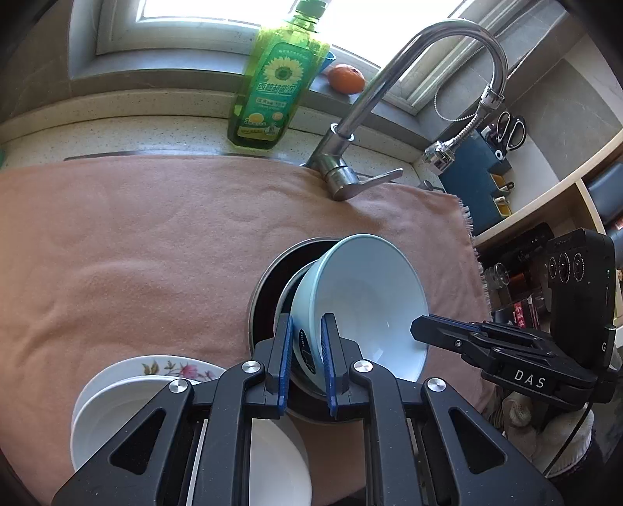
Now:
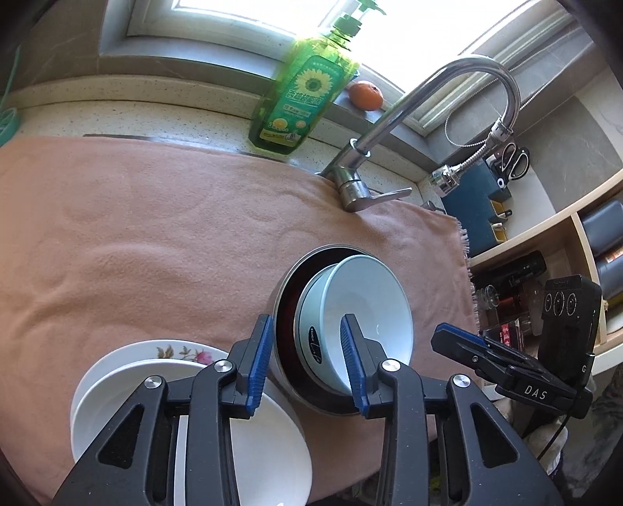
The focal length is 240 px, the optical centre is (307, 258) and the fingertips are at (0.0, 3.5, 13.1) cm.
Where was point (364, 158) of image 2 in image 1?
[348, 143]
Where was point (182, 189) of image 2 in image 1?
[159, 199]
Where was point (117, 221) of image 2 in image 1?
[98, 240]
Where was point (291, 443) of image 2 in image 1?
[285, 457]
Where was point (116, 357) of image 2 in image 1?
[105, 375]
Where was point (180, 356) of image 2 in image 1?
[165, 371]
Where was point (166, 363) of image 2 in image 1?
[151, 379]
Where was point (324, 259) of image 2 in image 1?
[308, 254]
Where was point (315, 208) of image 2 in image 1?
[300, 201]
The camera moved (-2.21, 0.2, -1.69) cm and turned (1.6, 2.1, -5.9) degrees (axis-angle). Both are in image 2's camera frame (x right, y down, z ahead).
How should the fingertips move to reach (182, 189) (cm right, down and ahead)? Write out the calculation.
Same point in image 1: (159, 199)
Lens distortion: too large to triangulate
Estimated depth ≈ 22.5 cm
Right of the camera ≈ -13.4 cm
Down from the camera ≈ -7.4 cm
Offset = (right, down, depth) − fingertips = (-13.4, -7.4, 22.5) − (0.0, 3.5, 13.1) = (-13.4, -10.9, 9.4) cm
Between the fingers? no
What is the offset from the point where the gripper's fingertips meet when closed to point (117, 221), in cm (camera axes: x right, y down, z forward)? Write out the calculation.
Same point in image 1: (98, 240)
Lens distortion: too large to triangulate
Estimated depth ≈ 17.5 cm
Right of the camera ≈ -18.3 cm
Down from the camera ≈ -3.6 cm
Offset = (right, down, depth) − fingertips = (-18.3, -3.6, 17.5) − (0.0, 3.5, 13.1) = (-18.3, -7.1, 4.4) cm
Between the fingers? no
